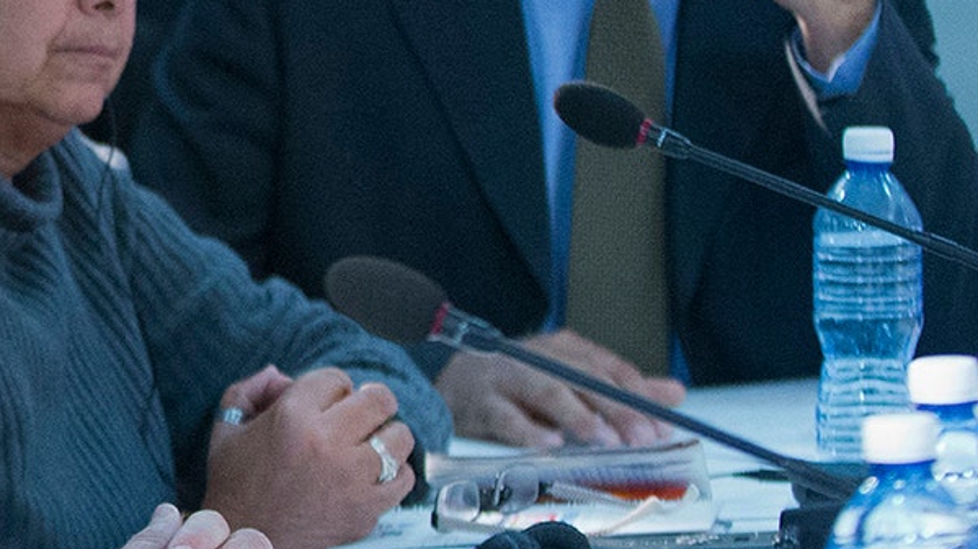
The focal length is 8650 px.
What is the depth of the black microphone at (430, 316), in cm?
542.6
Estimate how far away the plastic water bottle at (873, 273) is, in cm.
562.8
